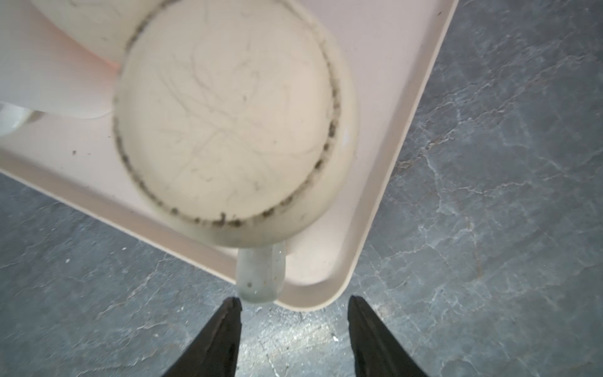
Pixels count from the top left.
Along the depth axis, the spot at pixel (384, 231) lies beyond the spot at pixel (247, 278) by 0.057 metres.
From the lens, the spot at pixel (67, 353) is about 0.163 metres away.
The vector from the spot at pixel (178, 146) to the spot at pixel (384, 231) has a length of 0.141 metres.
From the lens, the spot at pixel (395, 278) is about 0.151 metres away.
